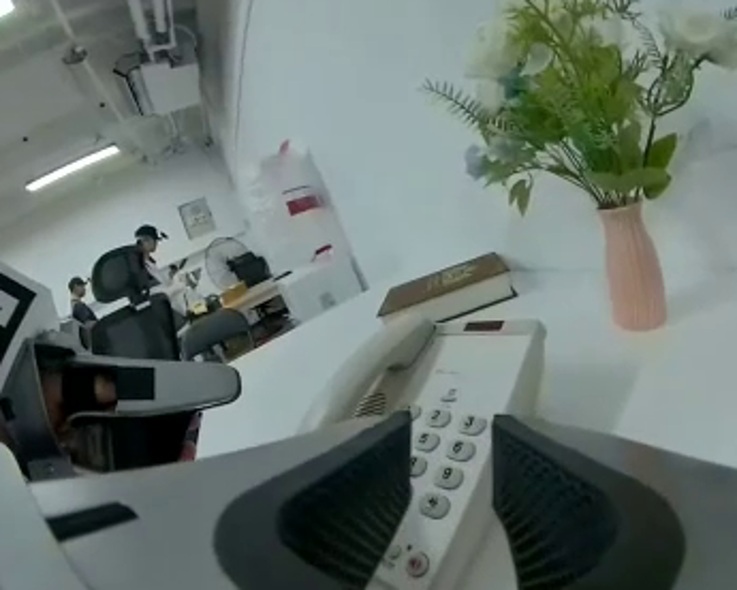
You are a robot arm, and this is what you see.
Question: Are the camera and the keypad seen at 456,449 separated by more than 300 mm? (yes/no)
Answer: No

Question: Between the point at 242,67 and the point at 654,86, which is further from where the shot was taken? Answer in a sentence.
Answer: The farther one is the point at 242,67.

Question: Say which is nearer to the lens: the point at 731,204 or the point at 699,411. Answer in a sentence.
Answer: The nearer one is the point at 699,411.

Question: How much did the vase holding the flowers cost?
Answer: The photo can't show what the vase cost, so I can't tell.

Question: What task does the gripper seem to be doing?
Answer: It seems to be reaching toward the desk telephone, perhaps to press a button or pick up the handset.

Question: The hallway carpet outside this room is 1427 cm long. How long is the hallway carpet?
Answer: 1427 cm

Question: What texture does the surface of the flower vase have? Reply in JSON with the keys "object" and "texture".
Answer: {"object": "vase", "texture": "vertical ridges"}

